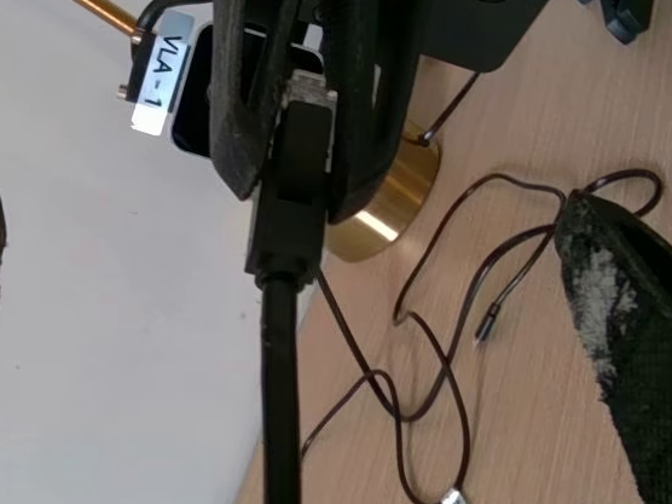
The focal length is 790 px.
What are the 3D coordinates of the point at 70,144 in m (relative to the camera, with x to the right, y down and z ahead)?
(-0.189, -0.076, 0.537)

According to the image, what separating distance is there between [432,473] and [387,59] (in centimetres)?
30.2

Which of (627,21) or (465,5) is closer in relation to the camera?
(465,5)

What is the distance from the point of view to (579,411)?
380 mm

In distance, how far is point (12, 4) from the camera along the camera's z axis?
532mm

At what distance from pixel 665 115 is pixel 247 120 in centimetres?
34.9

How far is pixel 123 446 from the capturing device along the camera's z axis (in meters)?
0.524

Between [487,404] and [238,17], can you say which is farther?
[487,404]

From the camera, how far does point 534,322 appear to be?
433mm

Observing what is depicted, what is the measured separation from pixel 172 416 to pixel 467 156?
0.898ft

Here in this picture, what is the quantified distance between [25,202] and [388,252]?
0.258 m

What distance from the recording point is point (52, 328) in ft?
1.682

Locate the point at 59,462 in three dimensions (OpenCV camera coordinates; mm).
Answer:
(-184, 141, 502)

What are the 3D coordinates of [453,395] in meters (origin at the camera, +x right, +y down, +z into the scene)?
(0.062, 0.080, 0.450)

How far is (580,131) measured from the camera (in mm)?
483

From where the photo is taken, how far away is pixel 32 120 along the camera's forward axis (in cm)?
52.7

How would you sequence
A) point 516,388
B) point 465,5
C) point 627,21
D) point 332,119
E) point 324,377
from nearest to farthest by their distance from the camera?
point 332,119 → point 465,5 → point 516,388 → point 627,21 → point 324,377

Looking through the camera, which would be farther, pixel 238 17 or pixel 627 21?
pixel 627 21

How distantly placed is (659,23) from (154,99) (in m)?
0.329

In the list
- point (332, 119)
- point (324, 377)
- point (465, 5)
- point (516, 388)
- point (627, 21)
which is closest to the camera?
point (332, 119)

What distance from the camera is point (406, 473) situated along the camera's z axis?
44.7 cm

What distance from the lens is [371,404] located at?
1.647ft

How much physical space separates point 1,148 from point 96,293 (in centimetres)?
11.9
